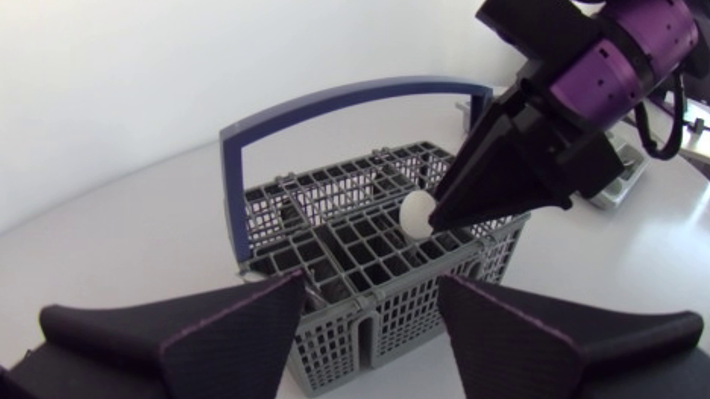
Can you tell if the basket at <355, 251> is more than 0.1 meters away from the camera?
yep
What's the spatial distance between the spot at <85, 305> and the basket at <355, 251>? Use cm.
Close to 35.1 centimeters.
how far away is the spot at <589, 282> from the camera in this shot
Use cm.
I'd estimate 33.5 centimeters.
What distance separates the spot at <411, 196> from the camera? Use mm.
Depth: 234 millimeters.
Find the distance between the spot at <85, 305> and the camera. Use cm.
30.9 centimeters from the camera.
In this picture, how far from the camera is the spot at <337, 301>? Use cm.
I'd estimate 20.0 centimeters.
